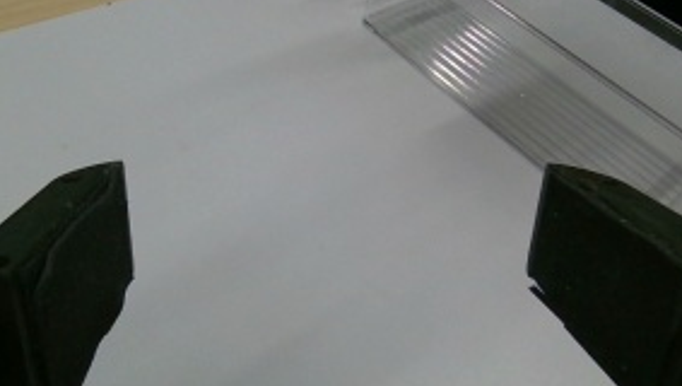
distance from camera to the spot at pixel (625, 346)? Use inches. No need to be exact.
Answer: I'd say 3 in.
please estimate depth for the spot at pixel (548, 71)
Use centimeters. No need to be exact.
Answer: About 41 cm.
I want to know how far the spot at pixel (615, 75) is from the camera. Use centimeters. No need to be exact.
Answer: The depth is 43 cm.
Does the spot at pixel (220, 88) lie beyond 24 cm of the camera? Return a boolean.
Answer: true
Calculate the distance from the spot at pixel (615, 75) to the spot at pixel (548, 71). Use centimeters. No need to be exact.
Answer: Approximately 6 cm.
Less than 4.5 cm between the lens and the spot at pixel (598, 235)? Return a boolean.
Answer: false
